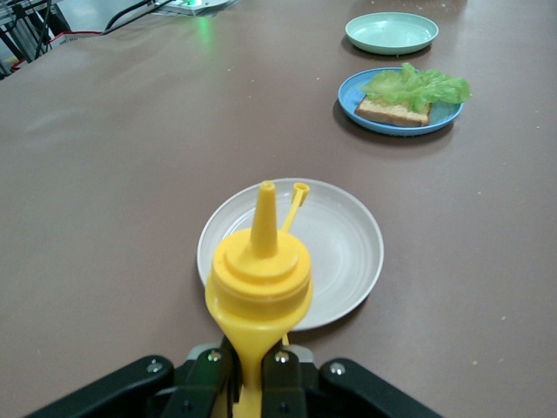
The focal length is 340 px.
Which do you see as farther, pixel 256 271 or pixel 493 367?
pixel 493 367

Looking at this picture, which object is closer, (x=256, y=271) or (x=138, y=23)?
(x=256, y=271)

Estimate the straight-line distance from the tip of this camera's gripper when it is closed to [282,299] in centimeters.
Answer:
5.4

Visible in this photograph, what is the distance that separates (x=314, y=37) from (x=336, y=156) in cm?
43.6

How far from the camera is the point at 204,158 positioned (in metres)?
0.508

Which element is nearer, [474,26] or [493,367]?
[493,367]

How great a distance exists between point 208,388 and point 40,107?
0.748 m

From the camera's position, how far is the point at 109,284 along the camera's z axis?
372 mm

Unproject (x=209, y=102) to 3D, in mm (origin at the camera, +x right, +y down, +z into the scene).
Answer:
(-131, -199, 619)

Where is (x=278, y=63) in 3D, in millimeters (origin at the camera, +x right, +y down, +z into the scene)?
(-5, -311, 709)

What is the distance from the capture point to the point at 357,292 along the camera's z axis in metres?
0.330

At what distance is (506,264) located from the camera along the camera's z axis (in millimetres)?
358

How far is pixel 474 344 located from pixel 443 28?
2.476 ft

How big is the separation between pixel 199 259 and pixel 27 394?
190 millimetres

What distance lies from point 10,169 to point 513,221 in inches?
28.12

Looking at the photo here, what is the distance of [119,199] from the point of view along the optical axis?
46.1 centimetres

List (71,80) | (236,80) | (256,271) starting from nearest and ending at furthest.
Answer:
(256,271) → (236,80) → (71,80)

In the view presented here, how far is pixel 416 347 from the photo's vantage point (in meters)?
0.307

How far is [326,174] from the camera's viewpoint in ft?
1.540

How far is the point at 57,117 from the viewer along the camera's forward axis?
0.618 metres

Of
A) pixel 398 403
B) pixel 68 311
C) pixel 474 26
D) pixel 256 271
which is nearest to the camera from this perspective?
pixel 398 403

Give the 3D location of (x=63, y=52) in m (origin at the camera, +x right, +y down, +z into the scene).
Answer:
(-0.534, -0.387, 0.819)

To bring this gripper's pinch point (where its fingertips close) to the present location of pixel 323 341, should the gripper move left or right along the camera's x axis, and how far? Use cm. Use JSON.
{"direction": "right", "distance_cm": 5.1}

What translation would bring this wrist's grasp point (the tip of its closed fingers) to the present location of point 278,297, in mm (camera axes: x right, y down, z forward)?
(10, -29, -45)

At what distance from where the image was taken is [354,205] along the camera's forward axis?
395 millimetres

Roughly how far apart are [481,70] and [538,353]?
54.6 cm

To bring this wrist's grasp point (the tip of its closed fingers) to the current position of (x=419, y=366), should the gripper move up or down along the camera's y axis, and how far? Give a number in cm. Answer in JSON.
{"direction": "down", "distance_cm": 7.8}
